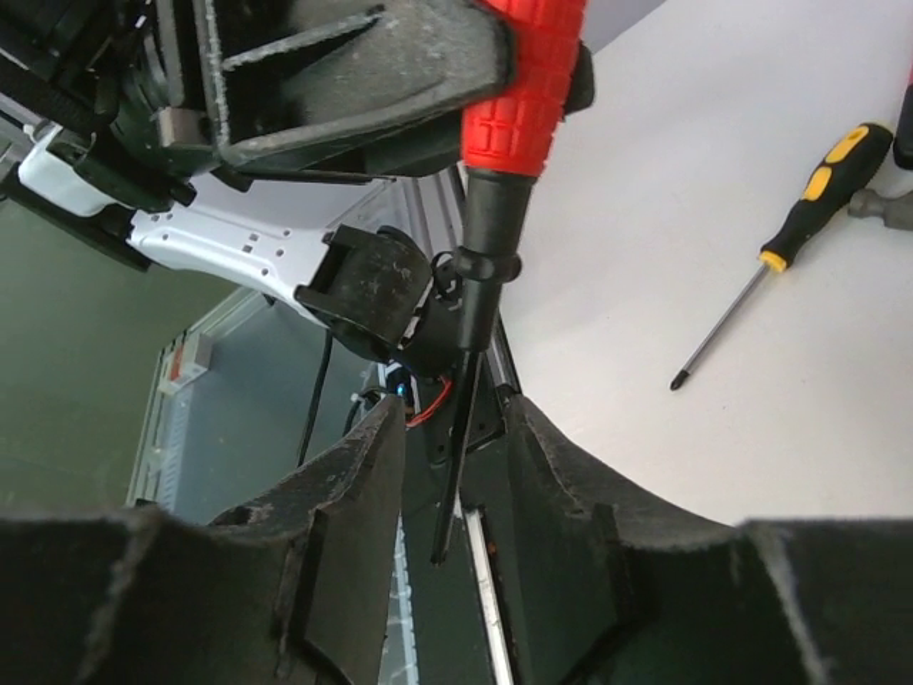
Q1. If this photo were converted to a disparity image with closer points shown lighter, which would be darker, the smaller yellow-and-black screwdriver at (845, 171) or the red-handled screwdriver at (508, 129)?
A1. The smaller yellow-and-black screwdriver

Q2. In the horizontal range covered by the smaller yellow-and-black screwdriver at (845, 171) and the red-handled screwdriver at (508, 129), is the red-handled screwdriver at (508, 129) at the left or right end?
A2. Left

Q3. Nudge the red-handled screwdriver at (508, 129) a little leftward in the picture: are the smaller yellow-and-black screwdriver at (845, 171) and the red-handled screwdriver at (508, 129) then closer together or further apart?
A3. Further apart

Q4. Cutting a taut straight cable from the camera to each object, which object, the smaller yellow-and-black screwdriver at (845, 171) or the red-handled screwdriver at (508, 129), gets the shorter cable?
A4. The red-handled screwdriver

